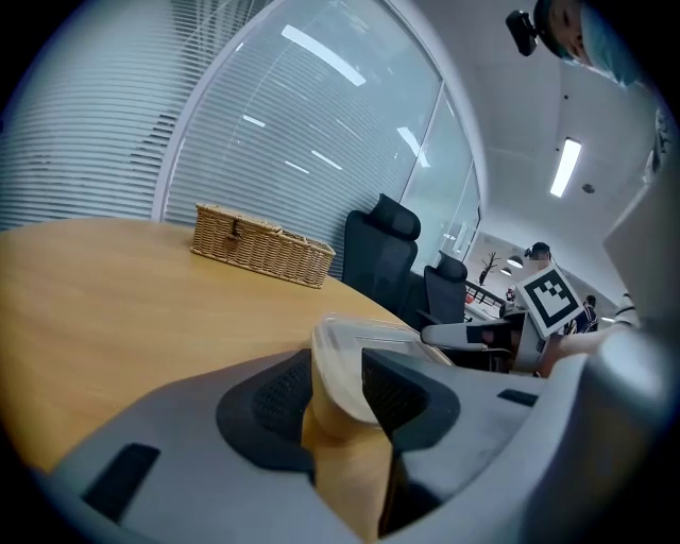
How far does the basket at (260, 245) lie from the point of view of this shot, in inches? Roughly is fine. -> 12 in
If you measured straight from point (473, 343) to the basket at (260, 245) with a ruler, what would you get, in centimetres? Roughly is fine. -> 37 cm
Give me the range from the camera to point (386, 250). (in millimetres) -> 876 mm
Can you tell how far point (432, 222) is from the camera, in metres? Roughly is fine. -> 1.35 m
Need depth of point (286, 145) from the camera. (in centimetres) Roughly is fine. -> 49 cm
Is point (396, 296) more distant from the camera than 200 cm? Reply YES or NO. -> NO
